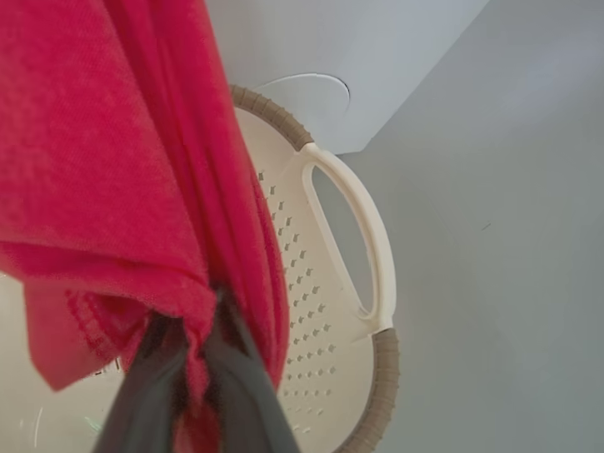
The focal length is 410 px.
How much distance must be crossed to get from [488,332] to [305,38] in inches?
12.53

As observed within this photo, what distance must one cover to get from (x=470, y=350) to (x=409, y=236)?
11.9 centimetres

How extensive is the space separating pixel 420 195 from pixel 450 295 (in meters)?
0.105

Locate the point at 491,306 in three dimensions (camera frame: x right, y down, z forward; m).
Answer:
(0.180, 0.079, 0.434)

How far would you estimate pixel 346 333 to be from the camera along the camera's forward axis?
0.626 ft

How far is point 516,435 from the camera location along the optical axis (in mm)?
389

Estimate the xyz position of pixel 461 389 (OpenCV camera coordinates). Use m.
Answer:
(0.138, 0.145, 0.386)

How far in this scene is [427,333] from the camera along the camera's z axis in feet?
1.299

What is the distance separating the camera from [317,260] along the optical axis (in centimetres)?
20.9

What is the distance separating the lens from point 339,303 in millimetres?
197

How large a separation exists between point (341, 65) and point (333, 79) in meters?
0.013

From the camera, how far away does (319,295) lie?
0.208m

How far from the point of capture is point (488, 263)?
0.454 m

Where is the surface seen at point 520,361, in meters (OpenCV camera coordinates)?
(0.202, 0.128, 0.421)

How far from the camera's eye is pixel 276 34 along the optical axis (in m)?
0.249

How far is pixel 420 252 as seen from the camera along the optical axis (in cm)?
42.8
